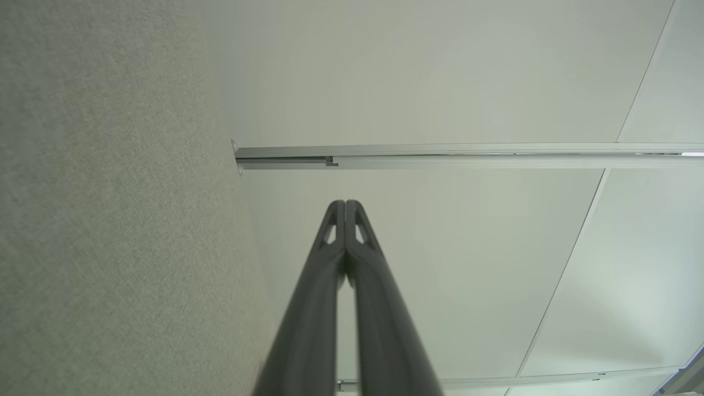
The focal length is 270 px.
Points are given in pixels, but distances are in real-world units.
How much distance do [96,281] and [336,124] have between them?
0.57 m

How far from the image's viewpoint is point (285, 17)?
0.58m

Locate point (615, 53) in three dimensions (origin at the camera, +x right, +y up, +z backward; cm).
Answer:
(60.5, 31.7, -58.2)

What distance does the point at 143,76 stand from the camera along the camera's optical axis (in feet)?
0.68

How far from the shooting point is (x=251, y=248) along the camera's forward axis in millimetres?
414

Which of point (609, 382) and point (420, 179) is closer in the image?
point (420, 179)

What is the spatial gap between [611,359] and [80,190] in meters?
1.61

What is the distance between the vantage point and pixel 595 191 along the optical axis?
28.68 inches

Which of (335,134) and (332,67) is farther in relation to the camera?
(335,134)

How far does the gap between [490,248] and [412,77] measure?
552mm

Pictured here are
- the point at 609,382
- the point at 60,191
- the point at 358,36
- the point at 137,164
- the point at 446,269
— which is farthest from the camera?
the point at 609,382

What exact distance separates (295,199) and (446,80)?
497mm

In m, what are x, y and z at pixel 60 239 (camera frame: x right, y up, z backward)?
(-0.161, -0.027, -0.143)

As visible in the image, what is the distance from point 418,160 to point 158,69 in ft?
1.88

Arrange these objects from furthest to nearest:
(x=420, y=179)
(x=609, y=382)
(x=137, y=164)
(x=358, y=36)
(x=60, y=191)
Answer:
(x=609, y=382), (x=420, y=179), (x=358, y=36), (x=137, y=164), (x=60, y=191)

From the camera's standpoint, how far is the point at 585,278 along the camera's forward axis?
849mm

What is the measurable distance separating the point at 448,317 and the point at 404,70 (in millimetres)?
812

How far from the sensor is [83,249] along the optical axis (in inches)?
6.12

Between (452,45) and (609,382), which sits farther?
(609,382)

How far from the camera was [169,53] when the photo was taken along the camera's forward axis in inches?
9.37

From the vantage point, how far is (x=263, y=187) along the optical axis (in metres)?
0.76

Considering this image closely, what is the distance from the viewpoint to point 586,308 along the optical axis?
0.90 metres

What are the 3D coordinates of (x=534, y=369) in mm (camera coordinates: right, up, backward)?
(738, -713, -1045)
